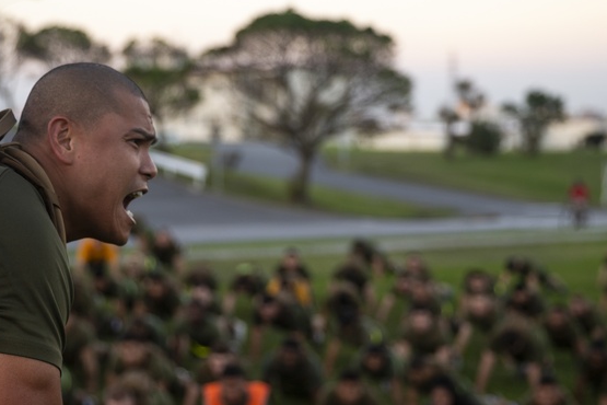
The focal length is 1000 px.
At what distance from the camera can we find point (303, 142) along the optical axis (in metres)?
39.6

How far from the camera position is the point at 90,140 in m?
2.12

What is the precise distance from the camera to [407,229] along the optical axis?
1349 inches

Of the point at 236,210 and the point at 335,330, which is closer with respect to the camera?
the point at 335,330

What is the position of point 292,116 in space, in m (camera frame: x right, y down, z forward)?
(-0.44, -3.45, 40.04)

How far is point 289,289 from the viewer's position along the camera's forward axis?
1554cm

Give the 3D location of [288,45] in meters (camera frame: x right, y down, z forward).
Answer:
(-0.61, -6.26, 39.64)

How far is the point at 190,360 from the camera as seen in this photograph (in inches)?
507

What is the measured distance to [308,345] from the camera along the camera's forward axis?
14884mm

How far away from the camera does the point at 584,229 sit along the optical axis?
1368 inches

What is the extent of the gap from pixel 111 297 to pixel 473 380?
5.50 m

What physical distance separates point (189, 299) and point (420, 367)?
3749 mm

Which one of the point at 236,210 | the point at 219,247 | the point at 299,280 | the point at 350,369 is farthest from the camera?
the point at 236,210

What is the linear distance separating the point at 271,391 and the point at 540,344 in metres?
3.72

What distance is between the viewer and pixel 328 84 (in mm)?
40171

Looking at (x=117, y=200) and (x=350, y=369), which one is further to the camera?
(x=350, y=369)

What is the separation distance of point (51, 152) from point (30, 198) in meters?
0.22

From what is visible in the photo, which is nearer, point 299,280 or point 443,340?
point 443,340

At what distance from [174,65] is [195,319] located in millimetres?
38258

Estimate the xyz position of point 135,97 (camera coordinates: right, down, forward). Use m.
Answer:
(-0.37, -0.23, 2.20)

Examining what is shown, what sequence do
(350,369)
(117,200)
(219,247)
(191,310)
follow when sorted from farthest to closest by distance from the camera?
(219,247), (191,310), (350,369), (117,200)

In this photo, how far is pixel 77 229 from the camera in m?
2.16

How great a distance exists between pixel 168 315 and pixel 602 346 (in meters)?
6.01
